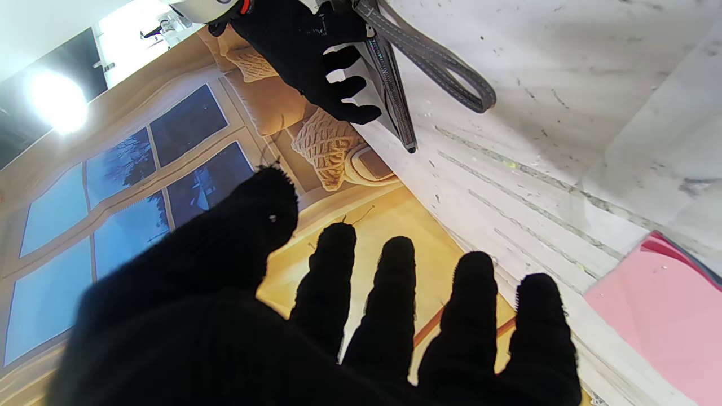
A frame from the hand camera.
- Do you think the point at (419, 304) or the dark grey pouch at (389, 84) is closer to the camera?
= dark grey pouch at (389, 84)
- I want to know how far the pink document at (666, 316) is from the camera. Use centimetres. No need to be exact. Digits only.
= 20
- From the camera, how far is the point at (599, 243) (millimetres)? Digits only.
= 214
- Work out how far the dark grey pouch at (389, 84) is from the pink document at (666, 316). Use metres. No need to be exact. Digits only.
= 0.30
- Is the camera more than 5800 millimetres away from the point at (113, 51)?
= no
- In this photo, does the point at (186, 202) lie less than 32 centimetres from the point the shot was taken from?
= no
